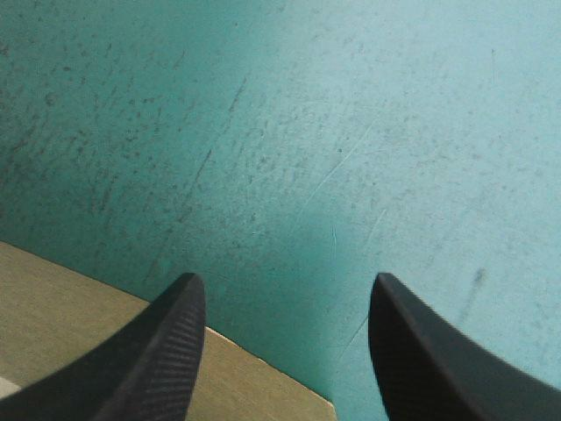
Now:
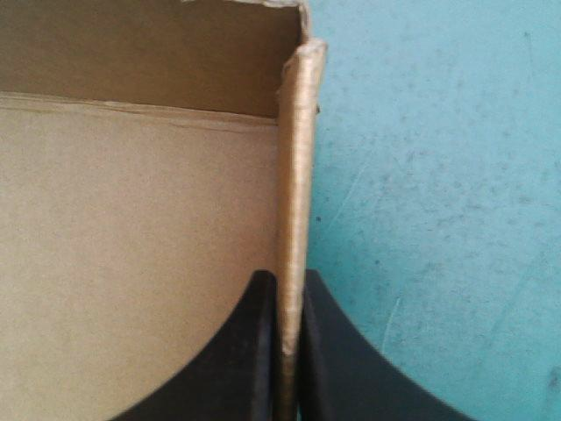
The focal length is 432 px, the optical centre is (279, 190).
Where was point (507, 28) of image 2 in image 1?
[479, 46]
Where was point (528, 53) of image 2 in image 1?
[490, 63]
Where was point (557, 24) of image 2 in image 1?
[512, 47]
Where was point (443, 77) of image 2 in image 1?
[434, 71]
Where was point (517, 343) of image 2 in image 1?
[458, 249]
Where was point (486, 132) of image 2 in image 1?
[457, 110]
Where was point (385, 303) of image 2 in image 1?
[375, 210]
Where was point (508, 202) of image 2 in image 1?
[465, 156]
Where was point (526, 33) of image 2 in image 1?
[491, 51]
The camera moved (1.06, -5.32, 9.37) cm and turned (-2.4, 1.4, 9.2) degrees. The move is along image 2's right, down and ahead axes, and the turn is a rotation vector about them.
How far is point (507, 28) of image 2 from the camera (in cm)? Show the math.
Same point in image 1: (479, 46)
Lens distortion: small
Without the rotation = (479, 46) rotated by (2.4, -1.4, -9.2) degrees = (442, -2)
Shift in x = 442 - 507 = -65 px
Pixels from centre = 442 - 279 = 163 px
Depth = (focal length * move right - pixels from centre * move ahead) / shift = (432 * 1.06 - 163 * 9.37) / (-65) = (457.92 - 1527.31) / (-65) = -1069.39 / (-65) = 16.5 cm
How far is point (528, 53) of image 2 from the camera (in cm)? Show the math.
Same point in image 1: (490, 63)
Lens distortion: small
Without the rotation = (490, 63) rotated by (2.4, -1.4, -9.2) degrees = (456, 13)
Shift in x = 456 - 528 = -72 px
Pixels from centre = 456 - 279 = 177 px
Depth = (focal length * move right - pixels from centre * move ahead) / shift = (432 * 1.06 - 177 * 9.37) / (-72) = (457.92 - 1658.49) / (-72) = -1200.57 / (-72) = 16.7 cm
